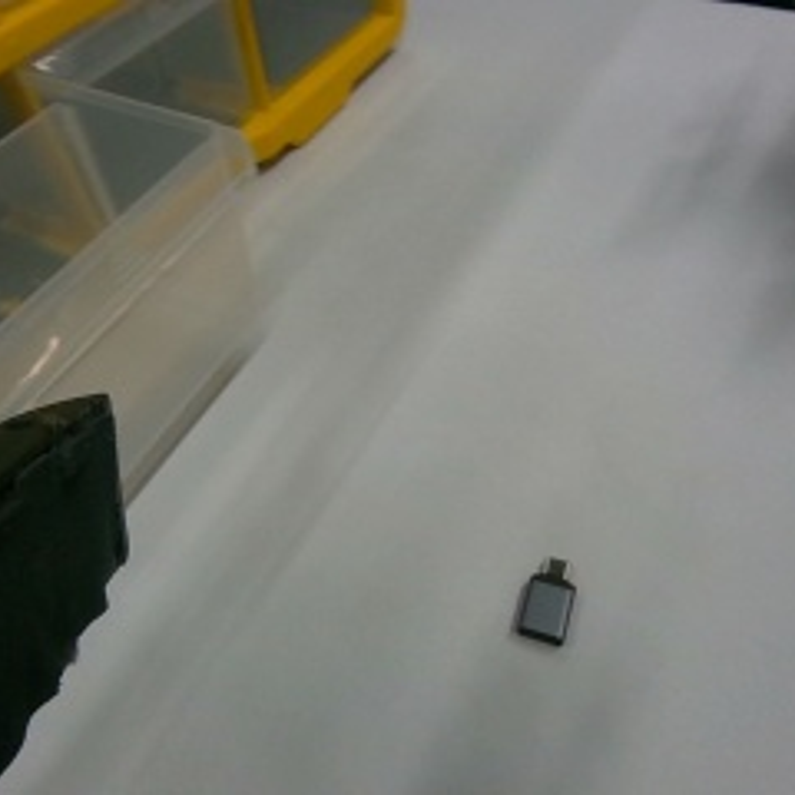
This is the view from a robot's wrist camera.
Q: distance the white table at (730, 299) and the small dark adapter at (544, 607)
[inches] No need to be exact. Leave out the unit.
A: 7
